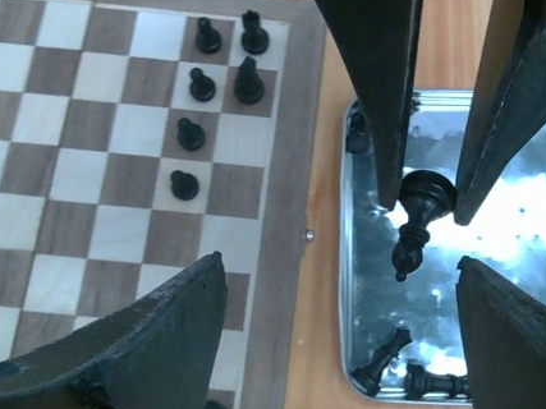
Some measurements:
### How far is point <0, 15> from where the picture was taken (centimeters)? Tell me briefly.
36 cm or so.

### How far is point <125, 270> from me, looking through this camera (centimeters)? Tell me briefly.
About 31 cm from the camera.

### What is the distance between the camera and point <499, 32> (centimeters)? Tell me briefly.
Looks like 14 cm.

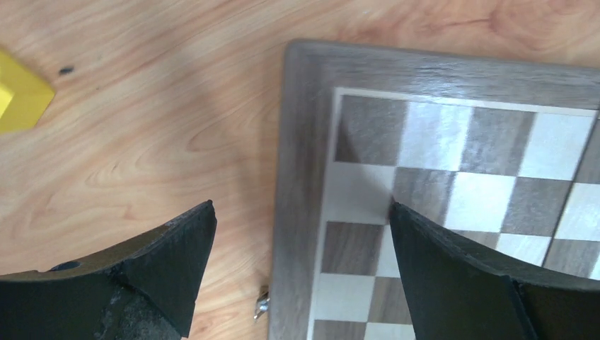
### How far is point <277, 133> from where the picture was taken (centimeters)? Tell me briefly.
16 cm or so.

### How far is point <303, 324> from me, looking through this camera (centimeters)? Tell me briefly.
About 18 cm from the camera.

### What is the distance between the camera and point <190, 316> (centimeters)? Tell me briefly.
Looks like 12 cm.

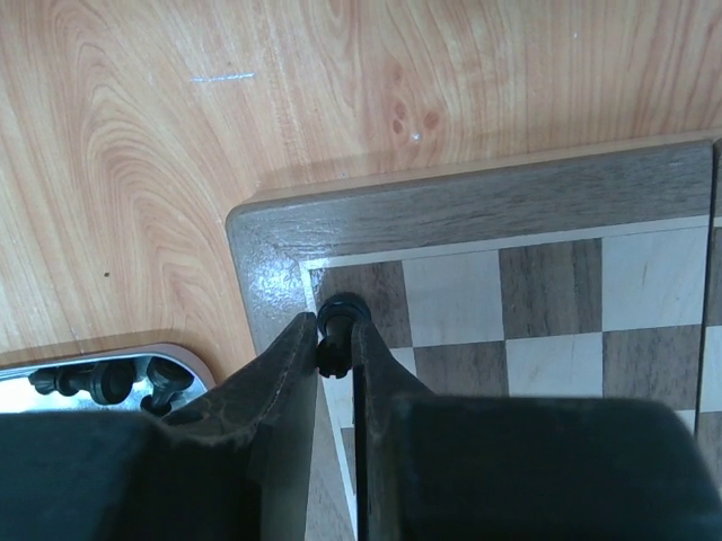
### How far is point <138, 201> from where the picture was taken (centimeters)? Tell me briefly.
18 cm or so.

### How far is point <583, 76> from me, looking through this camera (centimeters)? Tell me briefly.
About 15 cm from the camera.

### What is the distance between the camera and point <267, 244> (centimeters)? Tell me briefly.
Looks like 16 cm.

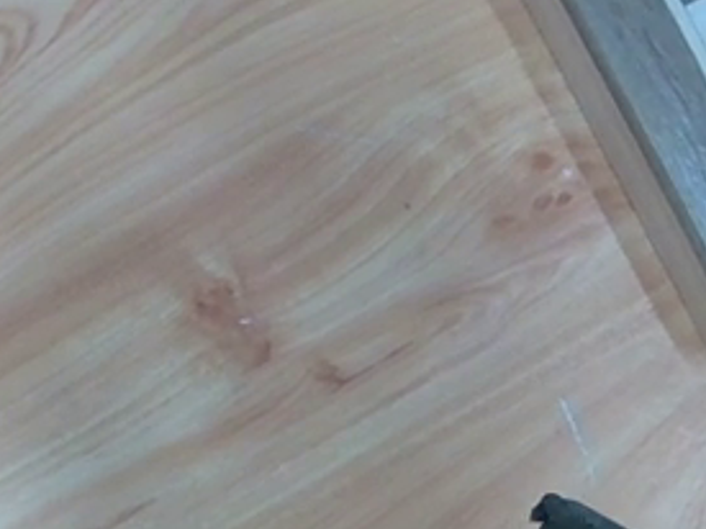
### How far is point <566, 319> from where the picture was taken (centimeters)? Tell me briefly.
30 cm or so.

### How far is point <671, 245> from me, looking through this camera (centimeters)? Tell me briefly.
About 29 cm from the camera.

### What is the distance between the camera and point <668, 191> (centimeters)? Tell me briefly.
Looks like 28 cm.

